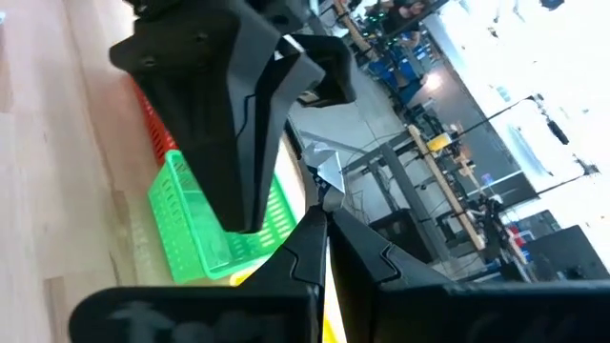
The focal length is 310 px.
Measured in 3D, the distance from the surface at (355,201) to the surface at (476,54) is 2.55 meters.
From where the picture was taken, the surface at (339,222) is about 0.09 meters away.
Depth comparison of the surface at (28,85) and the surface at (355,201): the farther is the surface at (355,201).
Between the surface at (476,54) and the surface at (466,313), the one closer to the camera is the surface at (466,313).
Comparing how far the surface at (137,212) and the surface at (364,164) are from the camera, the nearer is the surface at (137,212).
